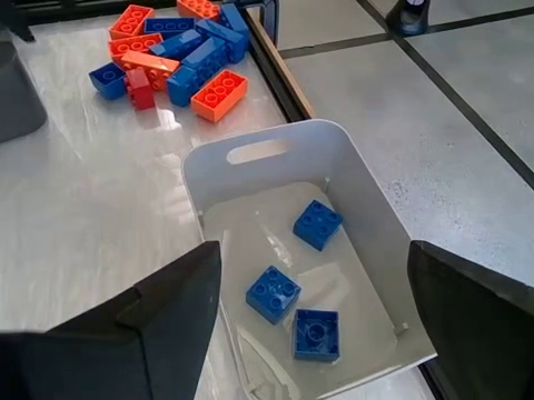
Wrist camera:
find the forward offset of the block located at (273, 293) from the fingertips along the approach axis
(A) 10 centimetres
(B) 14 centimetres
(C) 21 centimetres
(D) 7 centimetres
B
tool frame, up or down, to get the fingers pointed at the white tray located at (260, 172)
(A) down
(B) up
A
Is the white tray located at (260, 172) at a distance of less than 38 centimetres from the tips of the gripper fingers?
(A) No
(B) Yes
B
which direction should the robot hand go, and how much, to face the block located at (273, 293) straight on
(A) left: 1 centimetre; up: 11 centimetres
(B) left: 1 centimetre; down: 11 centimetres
B
